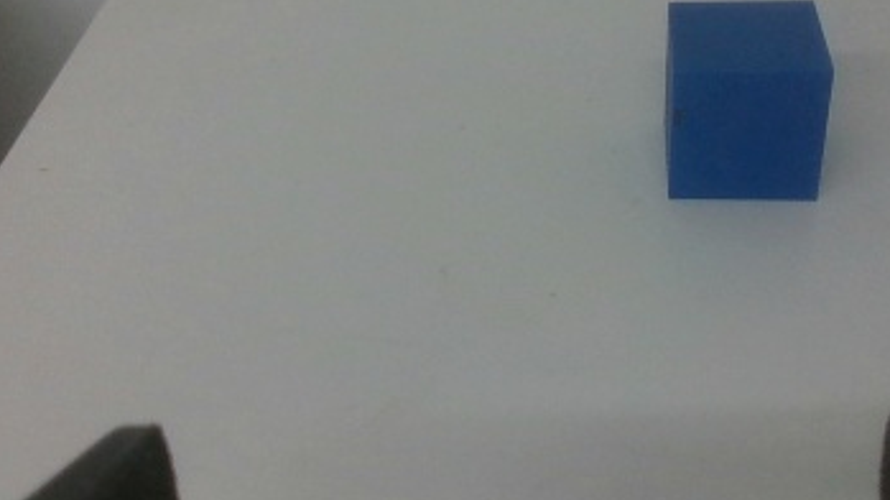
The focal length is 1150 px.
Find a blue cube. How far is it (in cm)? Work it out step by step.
Location: (748, 57)
Edges: (749, 3), (749, 197)
Size in the image = 197 - 3 = 194 px
Physical size ~ 6.4 cm
Distance = focal length * physical size / size in the image = 1150 * 6.4 / 194 = 37.9 cm
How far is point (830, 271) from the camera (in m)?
0.349
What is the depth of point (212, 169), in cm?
41.0
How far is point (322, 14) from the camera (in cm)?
51.4
